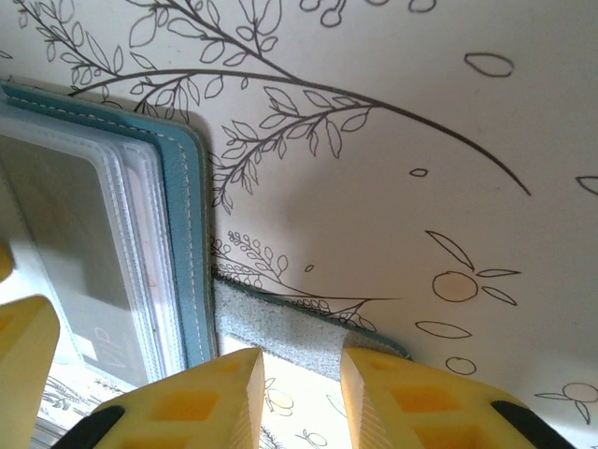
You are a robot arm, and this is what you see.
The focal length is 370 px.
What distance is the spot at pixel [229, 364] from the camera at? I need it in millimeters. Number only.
81

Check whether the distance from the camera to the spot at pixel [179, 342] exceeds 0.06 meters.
yes

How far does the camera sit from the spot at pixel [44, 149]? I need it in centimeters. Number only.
8.2

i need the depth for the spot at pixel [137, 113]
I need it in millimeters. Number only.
81

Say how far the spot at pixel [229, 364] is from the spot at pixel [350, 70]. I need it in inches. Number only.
2.6

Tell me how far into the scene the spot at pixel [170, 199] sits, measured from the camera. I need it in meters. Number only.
0.084

